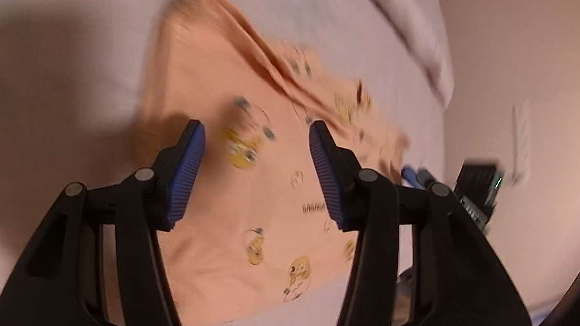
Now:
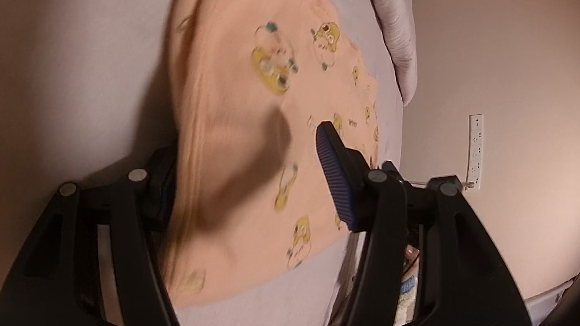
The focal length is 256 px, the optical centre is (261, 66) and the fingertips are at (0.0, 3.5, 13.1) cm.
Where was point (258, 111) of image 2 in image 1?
[223, 189]
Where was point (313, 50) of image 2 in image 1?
[294, 109]
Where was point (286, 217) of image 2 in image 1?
[275, 264]
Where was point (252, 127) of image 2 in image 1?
[218, 203]
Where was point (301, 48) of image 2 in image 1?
[277, 112]
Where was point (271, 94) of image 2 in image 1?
[239, 170]
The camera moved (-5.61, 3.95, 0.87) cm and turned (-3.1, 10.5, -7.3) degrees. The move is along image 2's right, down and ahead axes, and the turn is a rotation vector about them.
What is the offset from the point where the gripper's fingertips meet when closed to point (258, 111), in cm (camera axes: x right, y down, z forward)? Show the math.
Same point in image 1: (223, 189)
Lens distortion: noticeable, but triangulation still works here
Corrected for the turn = (223, 189) rotated by (3.1, -10.5, 7.3) degrees = (160, 169)
Shift in x = 160 − 258 = -98 px
Pixels from centre = 160 − 261 = -101 px
Depth = (focal length × move right − pixels from centre × move ahead) ÷ shift = (256 × (-5.61) − (-101) × 0.87) ÷ (-98) = (-1436.16 − (-87.87)) ÷ (-98) = -1348.29 ÷ (-98) = 13.8 cm
Right of the camera = (x − centre x) × depth ÷ focal length = (258 − 261) × 13.8 ÷ 256 = -0.2 cm
Down from the camera = (y − centre y) × depth ÷ focal length = (111 − 66) × 13.8 ÷ 256 = 2.4 cm
Offset = (right, down, depth) − fingertips = (-0.2, 2.4, 13.8) − (0.0, 3.5, 13.1) = (-0.2, -1.1, 0.7) cm
Is that point where the fingertips would close? maybe
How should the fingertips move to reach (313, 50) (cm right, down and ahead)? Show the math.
Same point in image 1: (294, 109)
Lens distortion: small
Corrected for the turn = (294, 109) rotated by (3.1, -10.5, 7.3) degrees = (242, 96)
Shift in x = 242 − 313 = -71 px
Pixels from centre = 242 − 261 = -19 px
Depth = (focal length × move right − pixels from centre × move ahead) ÷ shift = (256 × (-5.61) − (-19) × 0.87) ÷ (-71) = (-1436.16 − (-16.53)) ÷ (-71) = -1419.63 ÷ (-71) = 20.0 cm
Right of the camera = (x − centre x) × depth ÷ focal length = (313 − 261) × 20.0 ÷ 256 = 4.1 cm
Down from the camera = (y − centre y) × depth ÷ focal length = (50 − 66) × 20.0 ÷ 256 = -1.2 cm
Offset = (right, down, depth) − fingertips = (4.1, -1.2, 20.0) − (0.0, 3.5, 13.1) = (4.1, -4.7, 6.9) cm
Is that point where the fingertips would close? no
